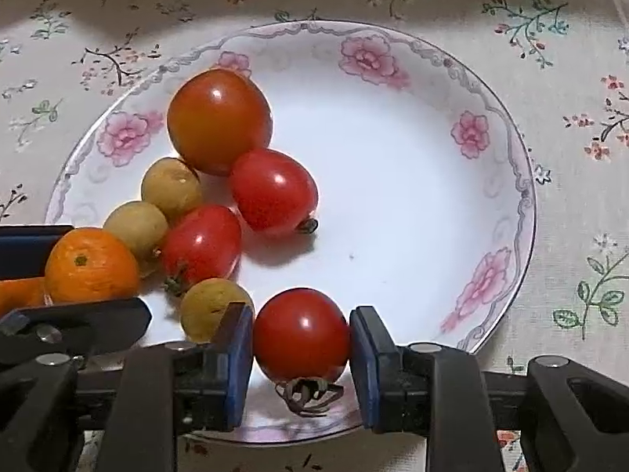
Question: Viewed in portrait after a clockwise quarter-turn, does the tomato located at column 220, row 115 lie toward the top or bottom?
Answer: top

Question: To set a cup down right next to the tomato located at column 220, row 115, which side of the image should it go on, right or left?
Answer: left

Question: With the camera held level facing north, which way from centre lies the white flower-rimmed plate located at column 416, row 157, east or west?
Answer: east

